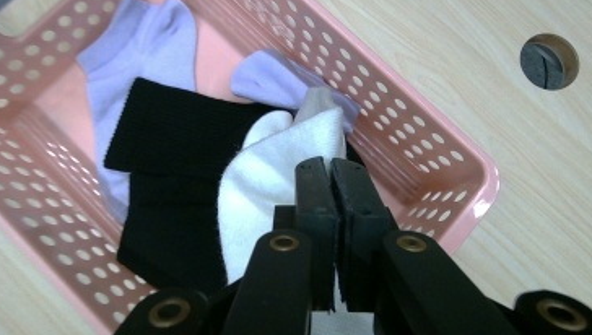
What's the range from the camera to the basket at (x=459, y=161), in mm? Answer in a sentence.
Seen from the camera, the basket at (x=459, y=161) lies at a depth of 210 millimetres.

